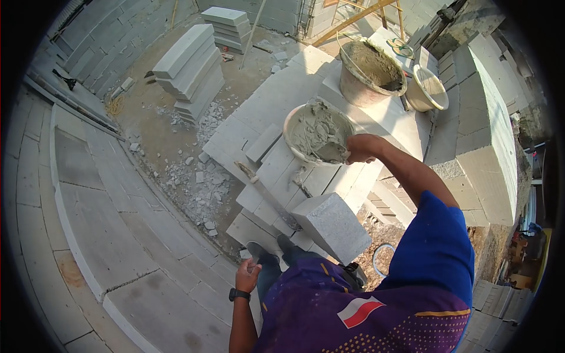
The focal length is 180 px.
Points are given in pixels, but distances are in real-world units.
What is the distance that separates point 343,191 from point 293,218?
276 mm

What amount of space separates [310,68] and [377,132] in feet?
4.249

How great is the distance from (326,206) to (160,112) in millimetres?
2129

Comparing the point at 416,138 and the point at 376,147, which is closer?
the point at 376,147

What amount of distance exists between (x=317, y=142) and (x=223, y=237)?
4.027ft

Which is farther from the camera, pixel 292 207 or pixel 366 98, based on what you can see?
pixel 292 207

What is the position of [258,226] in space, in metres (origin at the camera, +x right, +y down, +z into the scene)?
(-0.181, 0.351, 1.342)

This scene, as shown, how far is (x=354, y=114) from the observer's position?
729mm

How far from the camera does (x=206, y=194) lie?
1.550m

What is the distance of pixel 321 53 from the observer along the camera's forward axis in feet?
5.405

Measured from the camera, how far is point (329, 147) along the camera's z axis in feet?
1.987

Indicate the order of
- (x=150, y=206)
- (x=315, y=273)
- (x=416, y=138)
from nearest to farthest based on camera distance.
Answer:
(x=315, y=273), (x=416, y=138), (x=150, y=206)

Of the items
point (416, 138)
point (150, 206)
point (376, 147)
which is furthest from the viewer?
point (150, 206)

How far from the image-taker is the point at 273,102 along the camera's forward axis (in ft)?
5.033

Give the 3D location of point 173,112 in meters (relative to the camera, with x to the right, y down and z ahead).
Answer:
(-1.231, -0.754, 1.658)

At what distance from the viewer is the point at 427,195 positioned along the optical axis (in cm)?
24.4

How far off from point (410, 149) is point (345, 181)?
0.361 m

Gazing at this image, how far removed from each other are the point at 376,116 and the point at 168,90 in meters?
1.469

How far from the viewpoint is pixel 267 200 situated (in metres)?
0.801

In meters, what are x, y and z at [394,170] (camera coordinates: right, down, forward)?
(0.237, -0.020, 0.329)

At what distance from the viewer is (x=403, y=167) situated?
0.306m

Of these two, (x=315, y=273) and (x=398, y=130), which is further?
(x=398, y=130)

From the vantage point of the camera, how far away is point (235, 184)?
158.6 cm
